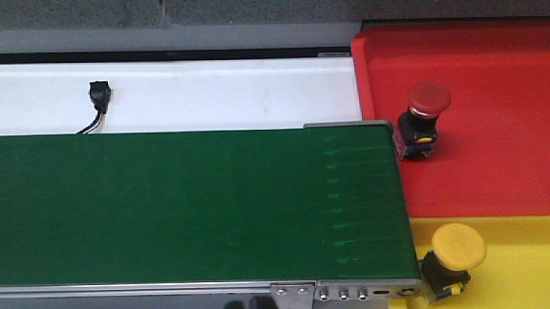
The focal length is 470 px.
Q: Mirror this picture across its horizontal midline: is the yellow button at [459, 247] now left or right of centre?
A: right
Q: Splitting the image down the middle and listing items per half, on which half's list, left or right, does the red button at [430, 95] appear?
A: right
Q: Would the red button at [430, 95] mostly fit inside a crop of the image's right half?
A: yes
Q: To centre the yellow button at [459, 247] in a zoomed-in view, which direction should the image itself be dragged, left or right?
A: left
